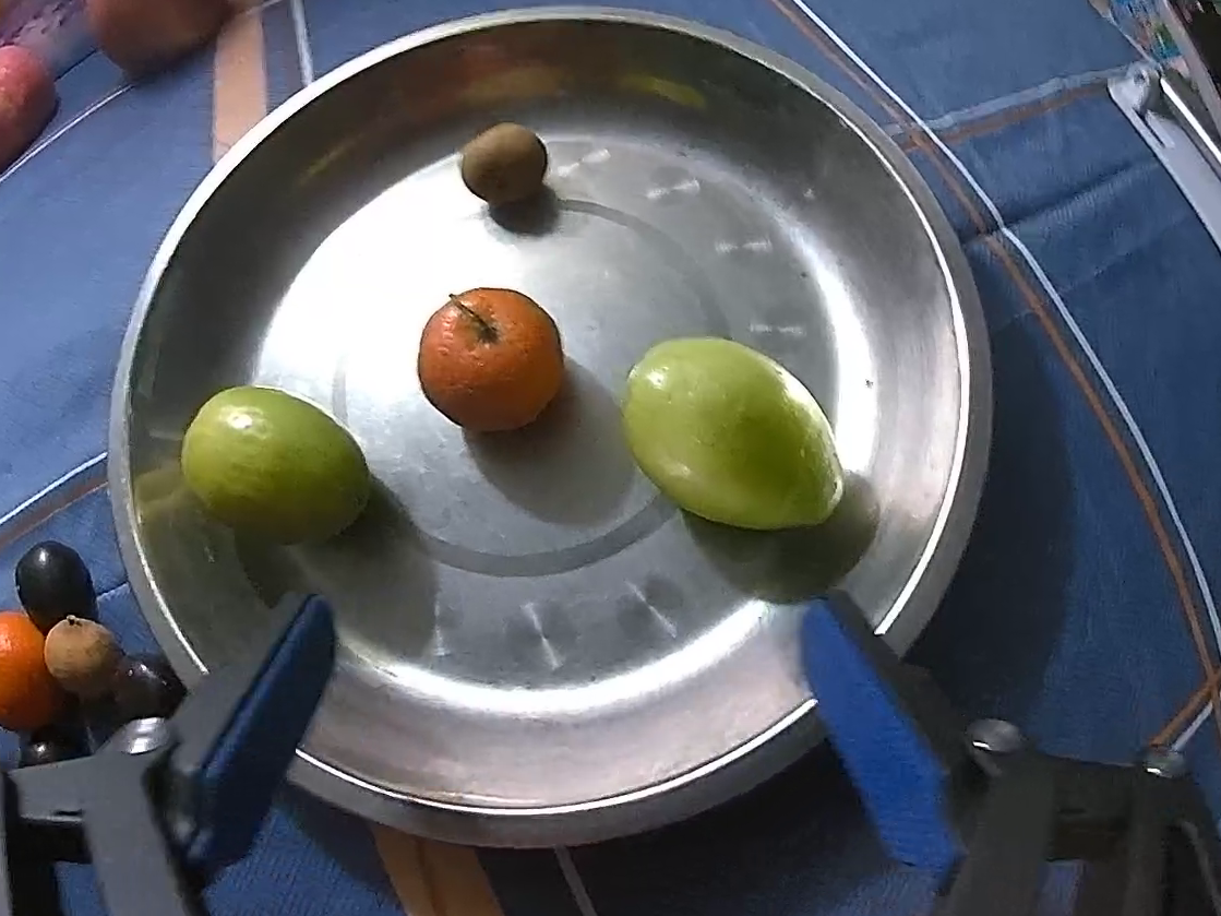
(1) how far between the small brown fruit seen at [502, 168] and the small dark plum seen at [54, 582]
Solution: My estimate is 7.6 in.
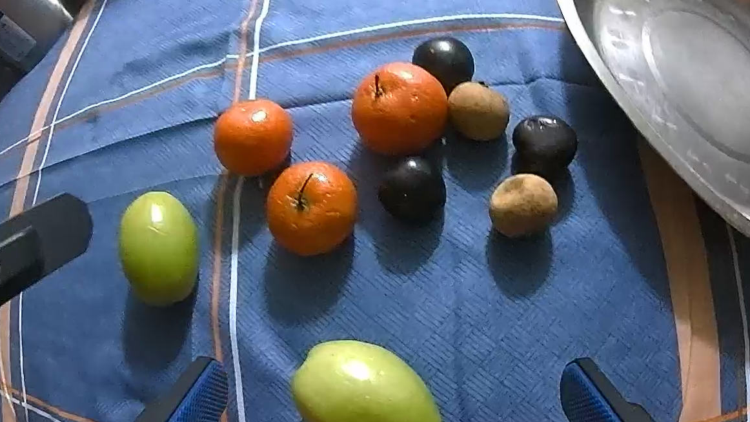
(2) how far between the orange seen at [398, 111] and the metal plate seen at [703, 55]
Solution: My estimate is 7.8 in.
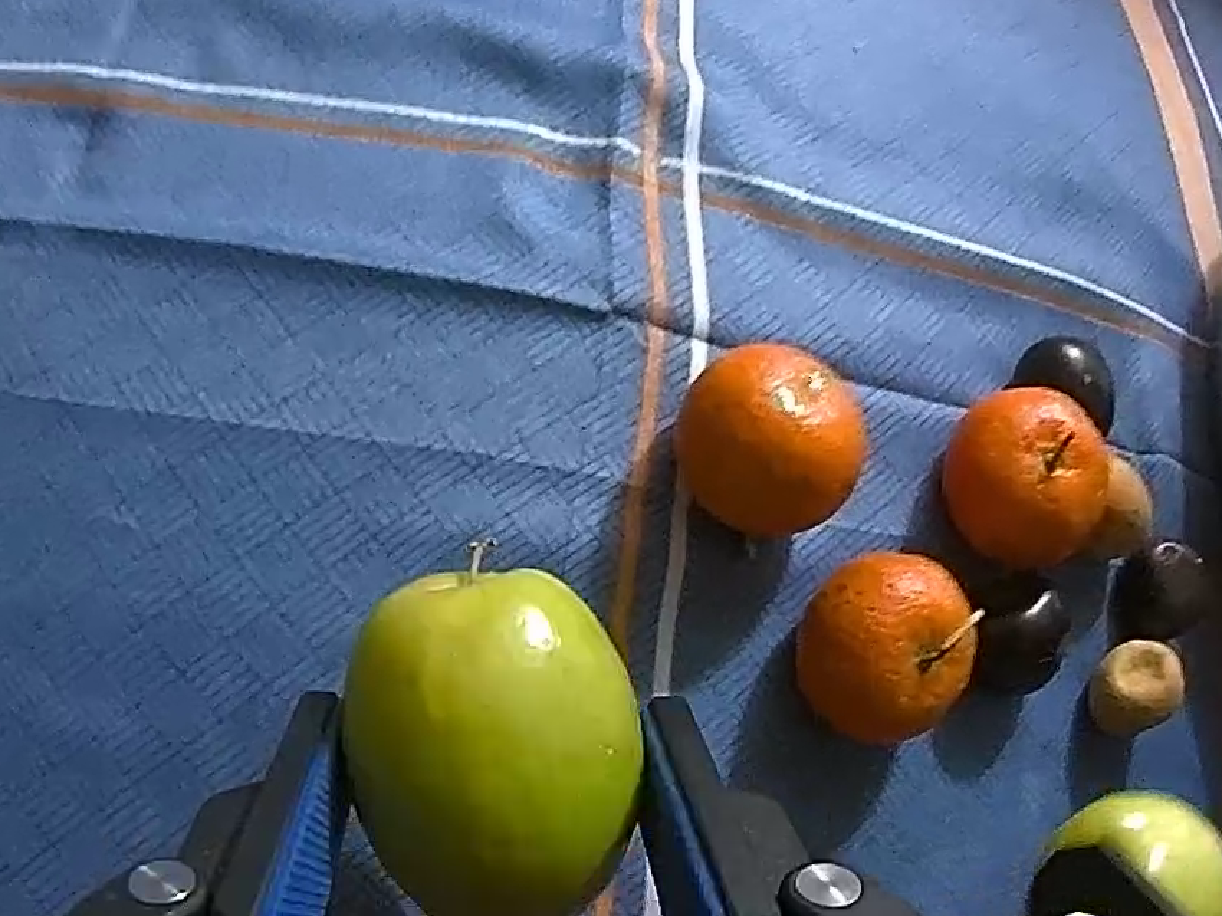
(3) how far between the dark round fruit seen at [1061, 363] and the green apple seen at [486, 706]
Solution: My estimate is 6.6 in.
